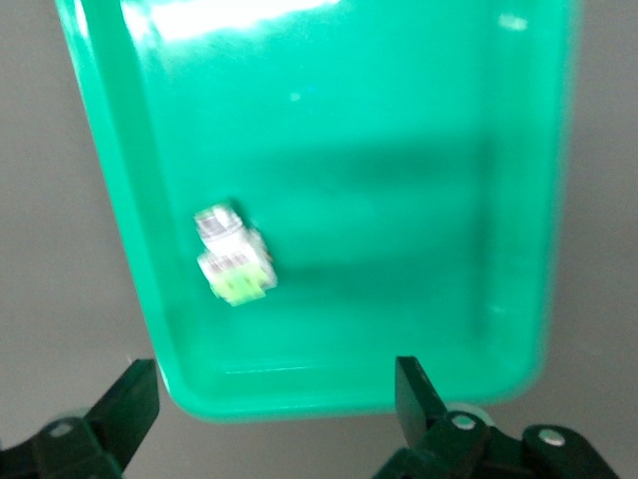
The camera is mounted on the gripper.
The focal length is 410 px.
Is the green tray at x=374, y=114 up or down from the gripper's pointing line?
up
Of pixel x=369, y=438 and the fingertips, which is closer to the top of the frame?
the fingertips
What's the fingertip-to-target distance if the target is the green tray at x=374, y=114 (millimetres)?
168
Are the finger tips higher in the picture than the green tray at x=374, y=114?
no
